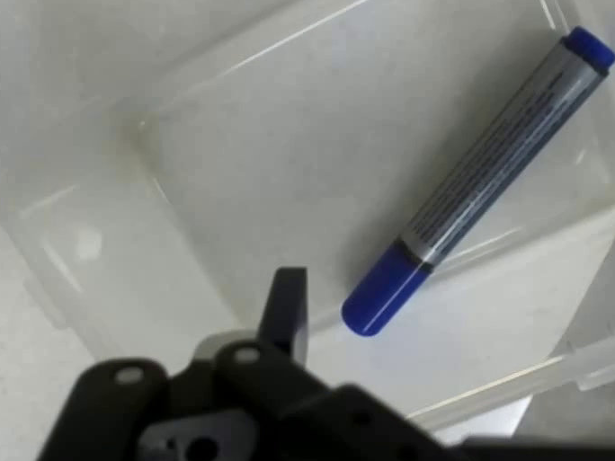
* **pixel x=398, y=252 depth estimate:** 24.1 centimetres
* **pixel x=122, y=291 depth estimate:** 27.1 centimetres
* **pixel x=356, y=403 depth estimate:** 9.5 centimetres
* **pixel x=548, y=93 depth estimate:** 20.2 centimetres
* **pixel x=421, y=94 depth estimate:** 22.6 centimetres
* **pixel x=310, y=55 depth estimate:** 22.6 centimetres
